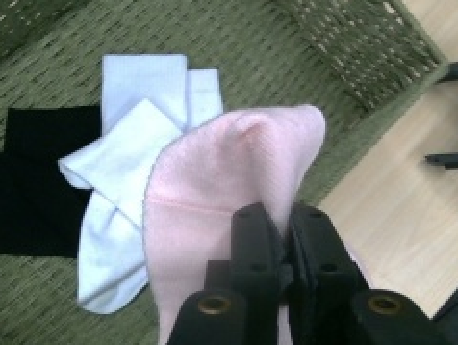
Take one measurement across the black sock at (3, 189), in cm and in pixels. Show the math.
Physical size ≈ 10.4 cm
Opposite edges: (1, 253), (6, 120)
Size in the image = √((6 − 1)² + (253 − 120)²) = 133 px
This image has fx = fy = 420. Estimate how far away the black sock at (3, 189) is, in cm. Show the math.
Depth = focal length × physical size / size in the image = 420 × 10.4 / 133 = 32.8 cm
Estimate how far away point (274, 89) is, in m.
0.39
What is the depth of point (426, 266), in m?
0.42
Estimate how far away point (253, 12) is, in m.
0.39
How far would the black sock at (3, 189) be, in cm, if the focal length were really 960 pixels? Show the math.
Depth = focal length × physical size / size in the image = 960 × 10.4 / 133 = 75.1 cm
